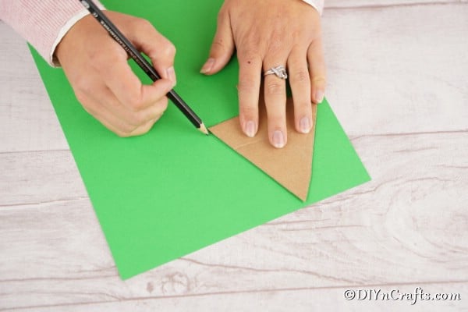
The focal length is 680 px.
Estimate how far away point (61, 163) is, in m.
0.559
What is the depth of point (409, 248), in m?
0.531
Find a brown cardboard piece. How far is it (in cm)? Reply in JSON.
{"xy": [271, 157], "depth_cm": 55.5}
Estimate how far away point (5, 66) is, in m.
0.599
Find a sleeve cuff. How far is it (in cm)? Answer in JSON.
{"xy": [64, 32], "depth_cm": 53.1}
